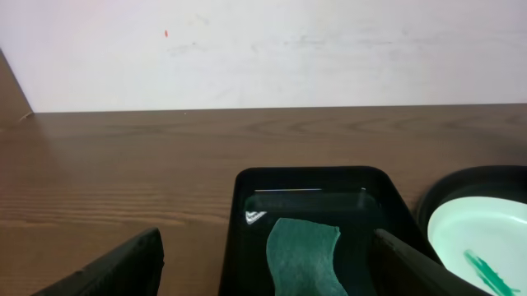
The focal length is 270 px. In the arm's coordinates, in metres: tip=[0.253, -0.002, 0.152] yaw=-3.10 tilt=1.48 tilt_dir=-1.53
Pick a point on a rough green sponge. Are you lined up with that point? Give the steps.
Rough green sponge: pixel (302, 239)
Spot straight below the gripper: below the picture
Offset right in the picture ~ 0.036 m
Offset up in the picture ~ 0.112 m
Picture right, in the arm's axes = (cos(yaw), sin(yaw)) = (cos(-3.10), sin(-3.10)) = (-0.999, -0.042)
Picture up, in the arm's axes = (-sin(yaw), cos(yaw)) = (0.042, -0.999)
Move = offset right * picture right + offset up * picture up = 0.036 * (-0.999, -0.042) + 0.112 * (0.042, -0.999) = (-0.031, -0.113) m
New position = tip + move = (0.253, -0.002) + (-0.031, -0.113) = (0.222, -0.115) m
Length of the move = sqrt((-0.031)**2 + (-0.113)**2) = 0.117 m
Lined up (within 0.02 m)? 0.117 >= 0.02, so no
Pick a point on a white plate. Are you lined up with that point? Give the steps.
White plate: pixel (476, 224)
Spot straight below the gripper: below the picture
Offset right in the picture ~ 0.237 m
Offset up in the picture ~ 0.147 m
Picture right, in the arm's axes = (cos(yaw), sin(yaw)) = (cos(-3.10), sin(-3.10)) = (-0.999, -0.042)
Picture up, in the arm's axes = (-sin(yaw), cos(yaw)) = (0.042, -0.999)
Move = offset right * picture right + offset up * picture up = 0.237 * (-0.999, -0.042) + 0.147 * (0.042, -0.999) = (-0.231, -0.157) m
New position = tip + move = (0.253, -0.002) + (-0.231, -0.157) = (0.022, -0.159) m
Length of the move = sqrt((-0.231)**2 + (-0.157)**2) = 0.279 m
Lined up (within 0.02 m)? 0.279 >= 0.02, so no
